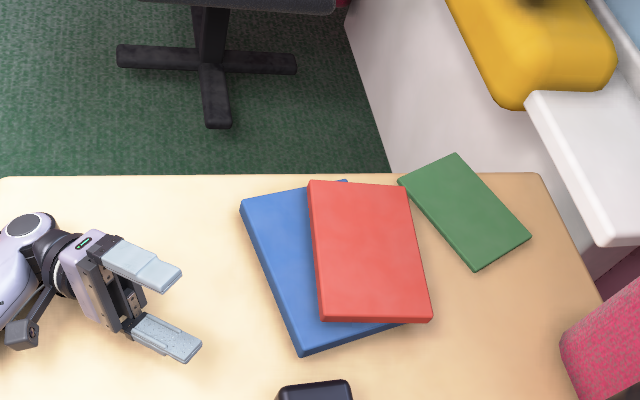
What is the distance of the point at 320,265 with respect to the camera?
2.418 feet

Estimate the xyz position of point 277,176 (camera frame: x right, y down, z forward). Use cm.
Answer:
(-6.1, -3.4, 86.8)

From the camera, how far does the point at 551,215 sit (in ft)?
3.129

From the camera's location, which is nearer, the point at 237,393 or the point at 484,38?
the point at 237,393

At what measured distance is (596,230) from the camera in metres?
0.832

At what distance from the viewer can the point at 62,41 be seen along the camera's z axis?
1948 millimetres

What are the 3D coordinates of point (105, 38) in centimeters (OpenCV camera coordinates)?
(-71.0, -53.5, 200.3)

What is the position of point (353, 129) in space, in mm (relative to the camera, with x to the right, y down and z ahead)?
(113, -237, 2034)

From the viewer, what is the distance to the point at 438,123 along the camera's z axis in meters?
1.442

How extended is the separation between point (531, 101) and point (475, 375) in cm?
44.8

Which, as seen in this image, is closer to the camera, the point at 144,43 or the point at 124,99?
the point at 124,99

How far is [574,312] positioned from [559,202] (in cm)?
25.5

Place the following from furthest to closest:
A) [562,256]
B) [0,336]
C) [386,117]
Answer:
[386,117]
[562,256]
[0,336]

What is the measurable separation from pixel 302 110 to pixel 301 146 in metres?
0.161

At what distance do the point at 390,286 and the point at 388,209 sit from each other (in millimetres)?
118

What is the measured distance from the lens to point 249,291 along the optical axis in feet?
2.457

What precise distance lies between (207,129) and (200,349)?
1.268 metres

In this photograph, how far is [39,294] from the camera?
683 millimetres

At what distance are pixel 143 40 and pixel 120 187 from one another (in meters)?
1.394

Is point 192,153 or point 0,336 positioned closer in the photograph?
point 0,336

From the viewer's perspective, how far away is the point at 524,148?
1.135 meters

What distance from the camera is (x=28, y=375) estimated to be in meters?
0.631

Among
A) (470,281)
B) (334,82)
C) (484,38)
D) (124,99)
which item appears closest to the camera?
(470,281)
